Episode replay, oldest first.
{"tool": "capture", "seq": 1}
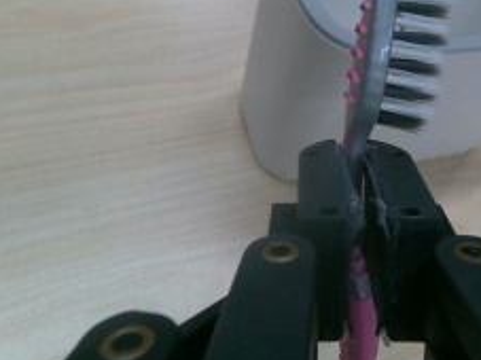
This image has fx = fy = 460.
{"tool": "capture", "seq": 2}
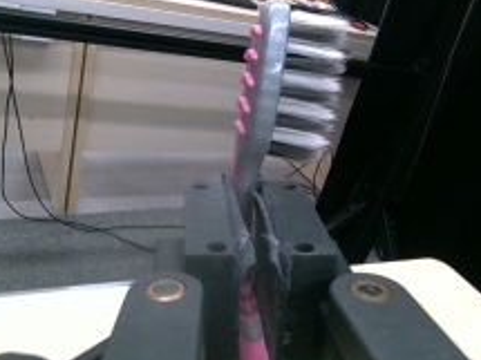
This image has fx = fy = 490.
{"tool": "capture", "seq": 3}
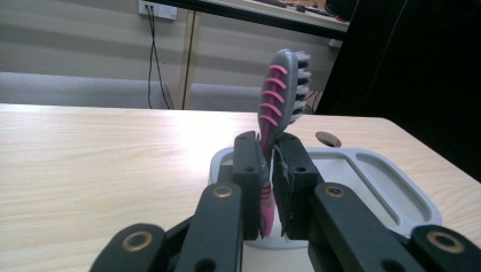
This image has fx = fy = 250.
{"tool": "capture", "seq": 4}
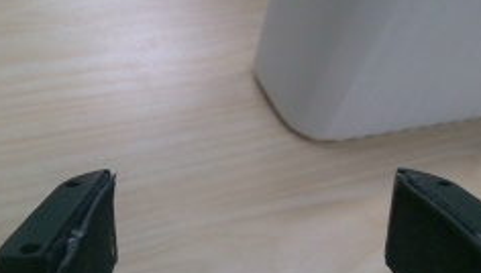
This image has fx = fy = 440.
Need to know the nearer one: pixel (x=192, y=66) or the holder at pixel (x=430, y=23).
the holder at pixel (x=430, y=23)

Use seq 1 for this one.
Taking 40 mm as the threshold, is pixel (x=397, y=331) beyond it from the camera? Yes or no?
yes

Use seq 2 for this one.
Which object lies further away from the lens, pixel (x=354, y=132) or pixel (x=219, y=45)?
pixel (x=354, y=132)

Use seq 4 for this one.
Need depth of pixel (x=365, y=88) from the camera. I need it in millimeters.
188 mm

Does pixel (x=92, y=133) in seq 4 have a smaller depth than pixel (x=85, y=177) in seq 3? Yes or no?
yes

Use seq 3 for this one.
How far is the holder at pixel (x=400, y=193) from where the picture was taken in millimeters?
189 mm

